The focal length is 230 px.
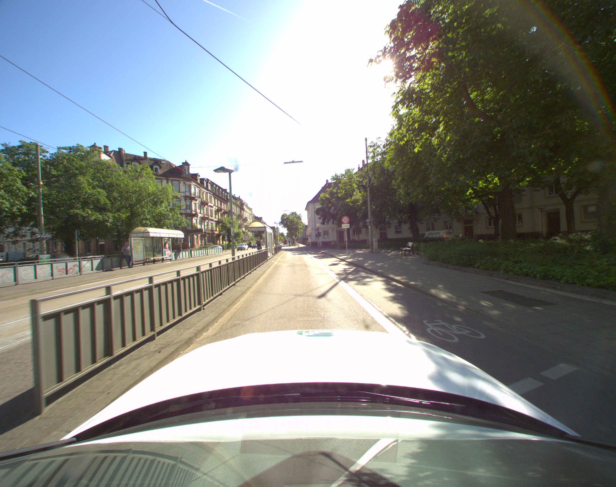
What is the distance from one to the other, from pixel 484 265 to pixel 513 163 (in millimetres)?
3459

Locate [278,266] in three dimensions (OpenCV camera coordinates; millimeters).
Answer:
(-2053, 1445, 14013)

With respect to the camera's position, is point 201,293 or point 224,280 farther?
point 224,280

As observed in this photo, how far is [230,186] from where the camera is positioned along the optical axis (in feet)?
26.9

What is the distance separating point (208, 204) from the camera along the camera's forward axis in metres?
59.9

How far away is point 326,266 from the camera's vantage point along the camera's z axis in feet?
43.4

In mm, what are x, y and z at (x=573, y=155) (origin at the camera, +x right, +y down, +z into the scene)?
(6133, -2015, 5418)

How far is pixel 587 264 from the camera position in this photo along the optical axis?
525 centimetres

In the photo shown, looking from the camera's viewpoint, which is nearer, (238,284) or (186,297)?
(186,297)

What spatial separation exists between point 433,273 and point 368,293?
3326 millimetres

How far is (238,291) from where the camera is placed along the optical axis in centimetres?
660

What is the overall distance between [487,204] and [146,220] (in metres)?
43.3

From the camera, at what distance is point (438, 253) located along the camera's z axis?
1037cm

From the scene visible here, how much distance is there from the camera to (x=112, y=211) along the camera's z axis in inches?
995

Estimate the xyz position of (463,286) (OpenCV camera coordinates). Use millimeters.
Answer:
(4180, 1209, 6372)

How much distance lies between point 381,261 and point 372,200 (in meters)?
13.2

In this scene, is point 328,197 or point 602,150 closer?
point 602,150

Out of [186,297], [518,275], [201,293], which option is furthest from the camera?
[518,275]

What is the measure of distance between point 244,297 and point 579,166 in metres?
8.79

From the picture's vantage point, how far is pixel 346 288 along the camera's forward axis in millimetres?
7144

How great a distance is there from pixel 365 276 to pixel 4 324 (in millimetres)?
9605

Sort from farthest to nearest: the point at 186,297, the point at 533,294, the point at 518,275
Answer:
the point at 518,275 → the point at 533,294 → the point at 186,297

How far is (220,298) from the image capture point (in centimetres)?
582
